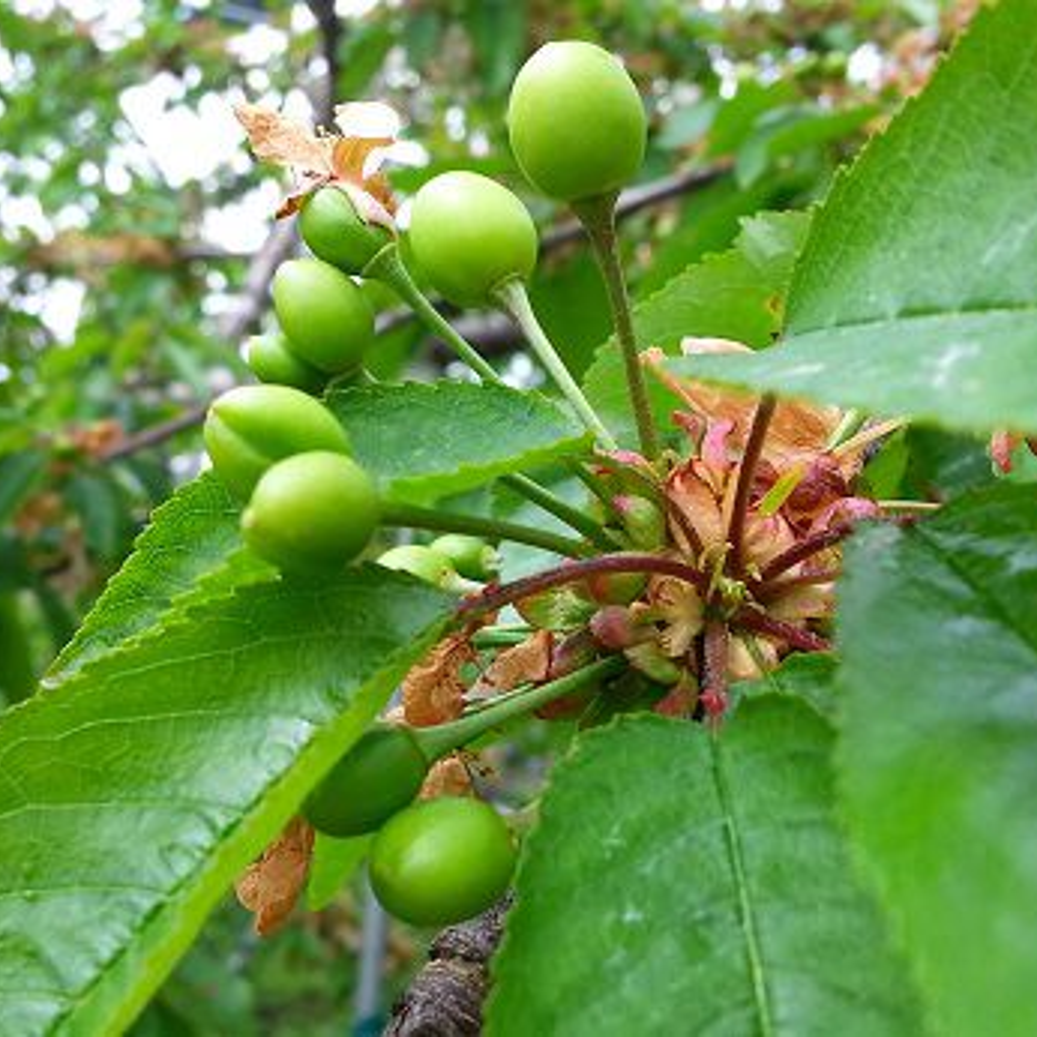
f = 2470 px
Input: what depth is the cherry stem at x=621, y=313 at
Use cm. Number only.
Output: 20.0
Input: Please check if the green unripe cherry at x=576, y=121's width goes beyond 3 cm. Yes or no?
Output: No
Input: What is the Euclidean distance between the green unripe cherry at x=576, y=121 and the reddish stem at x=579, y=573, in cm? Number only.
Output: 3.8
